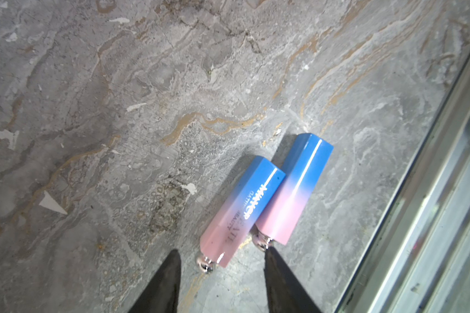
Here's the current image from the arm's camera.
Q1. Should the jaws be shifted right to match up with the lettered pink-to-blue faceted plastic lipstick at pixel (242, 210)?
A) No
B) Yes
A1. B

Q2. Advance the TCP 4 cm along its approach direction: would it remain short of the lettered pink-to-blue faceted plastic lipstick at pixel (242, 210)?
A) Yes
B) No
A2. B

